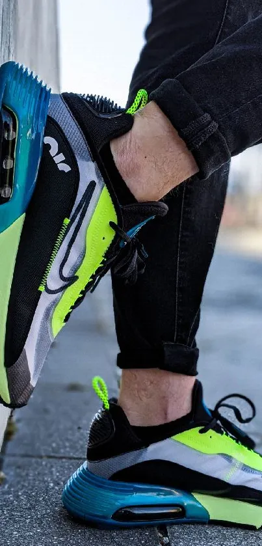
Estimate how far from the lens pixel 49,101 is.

Approx. 76.0 centimetres.

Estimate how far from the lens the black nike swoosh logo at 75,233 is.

Approx. 77.4 centimetres.

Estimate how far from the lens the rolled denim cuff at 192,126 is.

Approx. 75.2 centimetres.

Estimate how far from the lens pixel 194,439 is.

Approx. 89.9 centimetres.

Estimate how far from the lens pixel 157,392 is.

Approx. 89.7 centimetres.

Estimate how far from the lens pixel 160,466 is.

Approx. 88.5 centimetres.

